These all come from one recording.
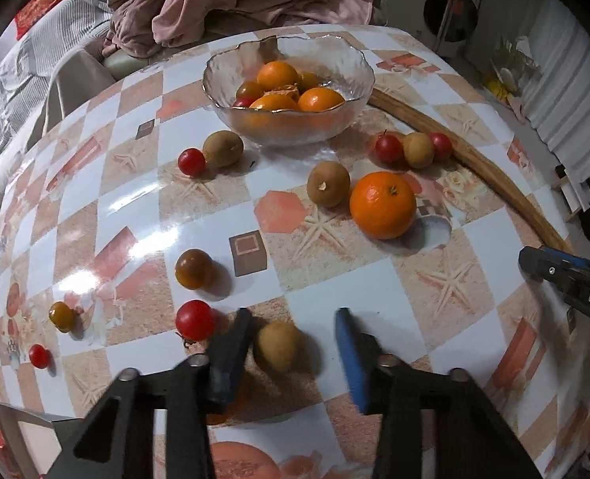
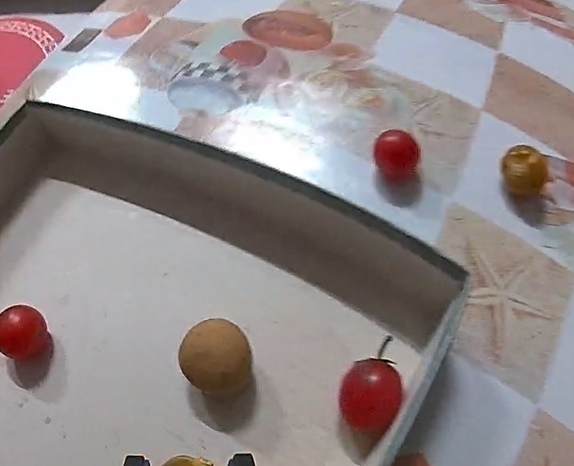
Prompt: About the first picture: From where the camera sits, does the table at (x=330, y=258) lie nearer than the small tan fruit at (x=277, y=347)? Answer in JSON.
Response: {"value": false}

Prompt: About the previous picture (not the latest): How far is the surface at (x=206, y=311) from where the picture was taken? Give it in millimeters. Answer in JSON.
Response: {"value_mm": 114}

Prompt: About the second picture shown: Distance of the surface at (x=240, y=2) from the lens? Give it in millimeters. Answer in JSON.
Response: {"value_mm": 274}

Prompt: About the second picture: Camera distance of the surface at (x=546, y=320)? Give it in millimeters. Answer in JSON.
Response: {"value_mm": 167}

